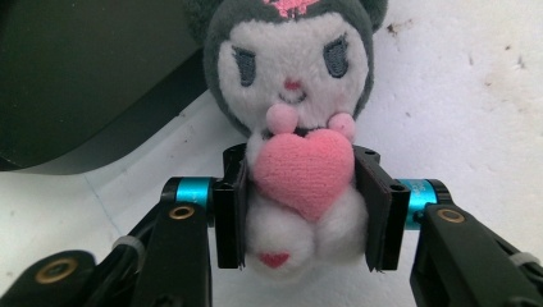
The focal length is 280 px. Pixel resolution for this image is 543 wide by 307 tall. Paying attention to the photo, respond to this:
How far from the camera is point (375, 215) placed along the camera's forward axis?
0.244ft

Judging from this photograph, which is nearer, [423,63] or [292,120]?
[292,120]

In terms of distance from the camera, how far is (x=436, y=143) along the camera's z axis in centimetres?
12.5

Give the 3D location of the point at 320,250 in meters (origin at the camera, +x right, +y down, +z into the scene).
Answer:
(0.014, 0.027, 0.078)

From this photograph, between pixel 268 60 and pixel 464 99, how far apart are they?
104mm

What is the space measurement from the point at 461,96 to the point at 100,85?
0.184 m

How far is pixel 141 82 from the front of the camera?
0.149 meters

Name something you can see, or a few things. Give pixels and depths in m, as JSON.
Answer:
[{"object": "plush toy", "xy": [295, 108], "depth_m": 0.076}]

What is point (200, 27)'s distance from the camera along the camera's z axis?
9.0 cm

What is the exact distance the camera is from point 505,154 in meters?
0.121

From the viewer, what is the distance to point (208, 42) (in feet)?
0.259

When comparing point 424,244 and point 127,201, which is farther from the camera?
point 127,201

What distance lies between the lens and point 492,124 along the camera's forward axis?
123 mm

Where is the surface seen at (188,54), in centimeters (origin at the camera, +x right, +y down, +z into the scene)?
(-4.4, -5.3, 14.8)

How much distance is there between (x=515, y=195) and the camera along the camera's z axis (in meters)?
0.118

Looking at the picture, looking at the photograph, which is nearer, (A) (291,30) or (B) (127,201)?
(A) (291,30)

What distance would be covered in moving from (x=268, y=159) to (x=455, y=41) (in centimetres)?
11.9

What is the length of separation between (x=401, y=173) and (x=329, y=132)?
0.068 m
